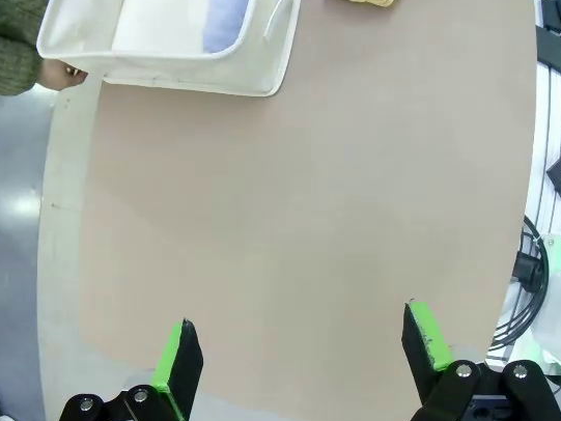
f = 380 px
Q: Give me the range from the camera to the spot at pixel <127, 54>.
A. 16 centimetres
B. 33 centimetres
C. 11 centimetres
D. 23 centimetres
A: B
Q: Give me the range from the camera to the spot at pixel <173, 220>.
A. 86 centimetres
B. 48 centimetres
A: B
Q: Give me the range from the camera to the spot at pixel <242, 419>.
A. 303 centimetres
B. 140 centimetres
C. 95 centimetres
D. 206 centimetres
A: B
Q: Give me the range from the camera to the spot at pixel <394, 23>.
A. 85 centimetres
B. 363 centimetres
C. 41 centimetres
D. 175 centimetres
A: C
